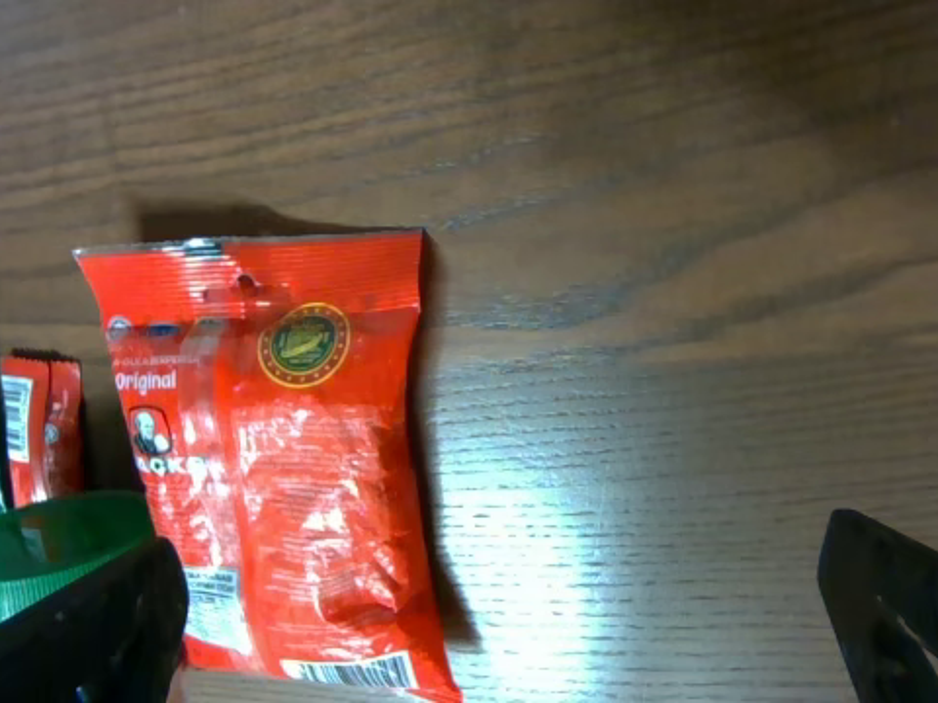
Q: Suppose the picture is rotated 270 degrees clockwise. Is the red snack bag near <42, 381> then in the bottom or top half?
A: Bottom
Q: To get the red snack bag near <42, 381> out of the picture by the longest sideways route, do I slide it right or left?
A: Right
